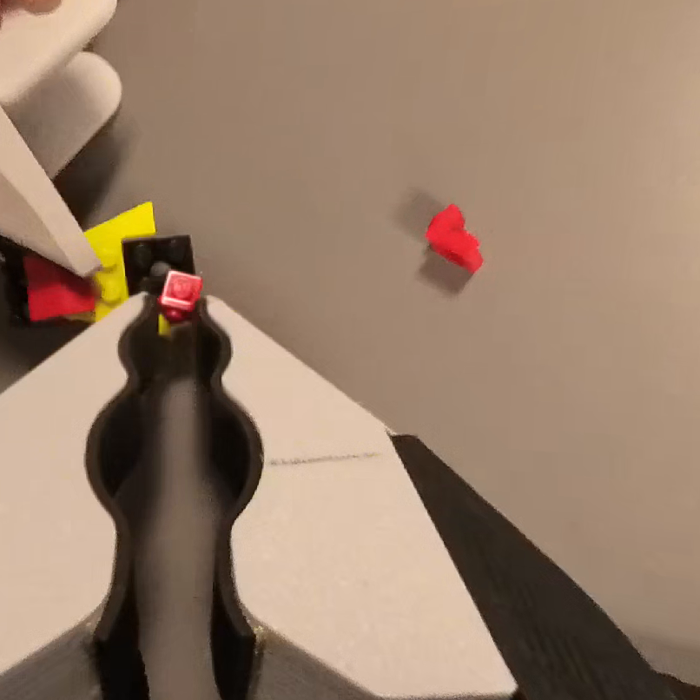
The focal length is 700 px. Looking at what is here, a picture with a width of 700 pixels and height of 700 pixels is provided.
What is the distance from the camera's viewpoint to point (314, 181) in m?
0.165

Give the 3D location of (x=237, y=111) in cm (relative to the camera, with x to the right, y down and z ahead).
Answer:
(-3.0, -6.1, 17.9)

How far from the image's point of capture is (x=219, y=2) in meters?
0.194

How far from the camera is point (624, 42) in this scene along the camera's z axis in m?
0.150

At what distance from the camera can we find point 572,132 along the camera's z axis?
0.148m

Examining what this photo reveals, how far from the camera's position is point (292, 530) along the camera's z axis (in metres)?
0.081

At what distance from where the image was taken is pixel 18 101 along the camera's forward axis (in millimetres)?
143

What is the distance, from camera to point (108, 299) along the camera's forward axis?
0.151 m

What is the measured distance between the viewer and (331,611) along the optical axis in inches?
2.87

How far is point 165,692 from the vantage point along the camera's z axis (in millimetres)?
139
